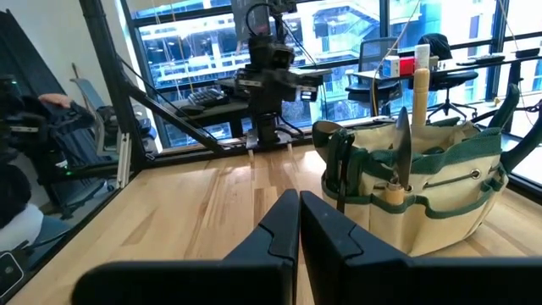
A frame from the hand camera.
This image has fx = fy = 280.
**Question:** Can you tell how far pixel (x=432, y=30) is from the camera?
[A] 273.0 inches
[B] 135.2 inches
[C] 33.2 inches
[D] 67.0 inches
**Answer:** [B] 135.2 inches

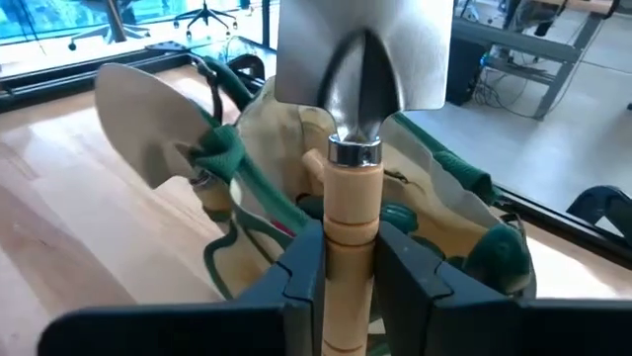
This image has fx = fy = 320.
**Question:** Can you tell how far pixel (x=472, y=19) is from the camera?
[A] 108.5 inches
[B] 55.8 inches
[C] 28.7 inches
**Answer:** [A] 108.5 inches

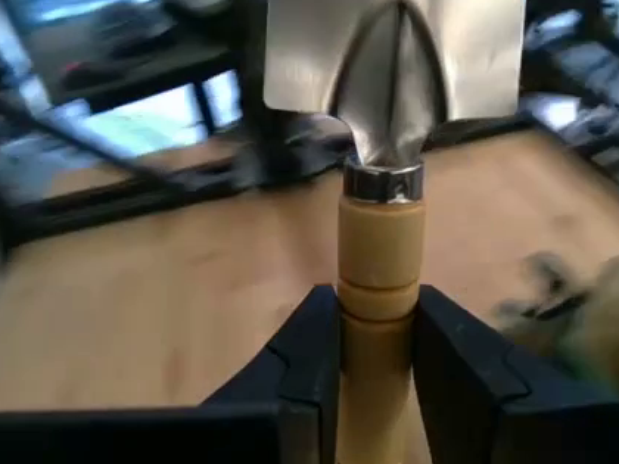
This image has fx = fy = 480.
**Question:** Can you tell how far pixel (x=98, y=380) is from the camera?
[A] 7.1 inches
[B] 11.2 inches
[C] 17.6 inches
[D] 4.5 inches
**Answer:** [C] 17.6 inches

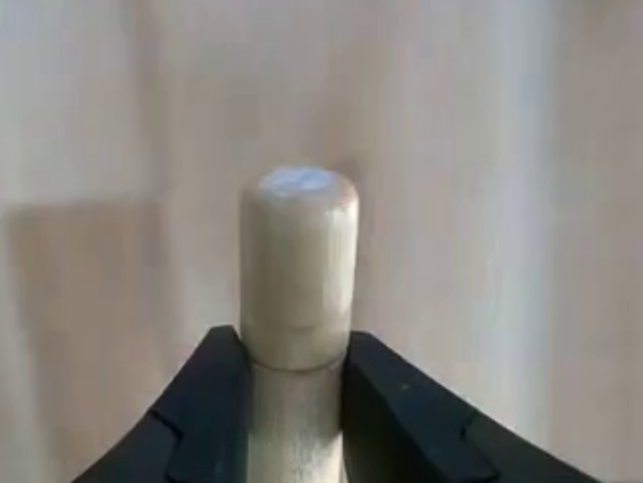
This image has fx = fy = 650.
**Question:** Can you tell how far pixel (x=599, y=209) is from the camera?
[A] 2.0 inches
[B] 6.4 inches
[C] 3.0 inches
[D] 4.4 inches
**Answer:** [B] 6.4 inches

